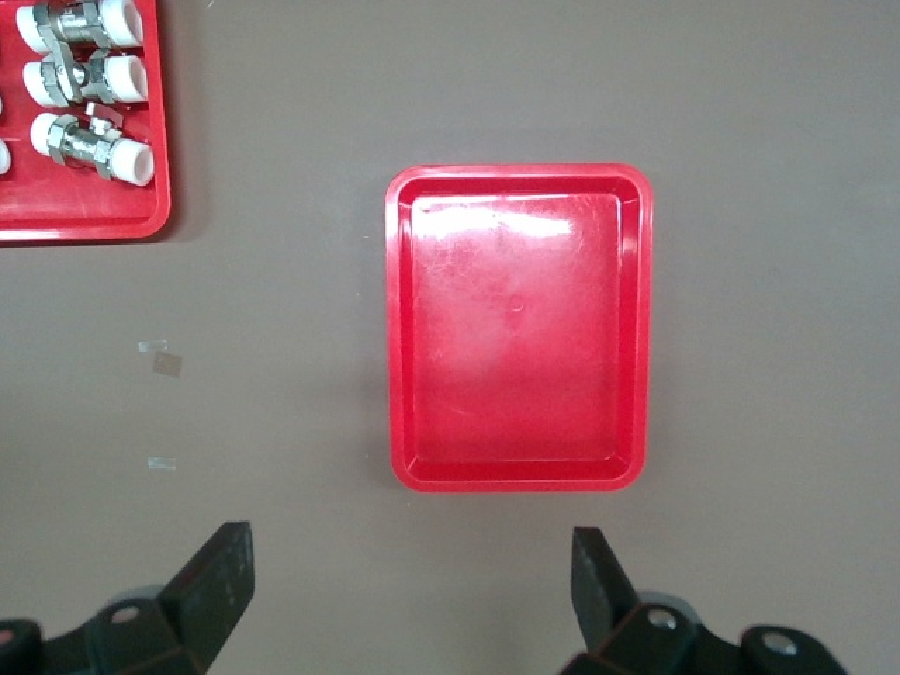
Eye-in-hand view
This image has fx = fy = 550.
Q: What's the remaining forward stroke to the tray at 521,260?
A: Something like 41.5 cm.
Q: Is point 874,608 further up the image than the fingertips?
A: No.
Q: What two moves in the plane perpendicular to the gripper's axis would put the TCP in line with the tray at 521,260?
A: Go 8.5 cm to the right and 9.4 cm up.
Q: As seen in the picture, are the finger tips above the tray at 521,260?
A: No.
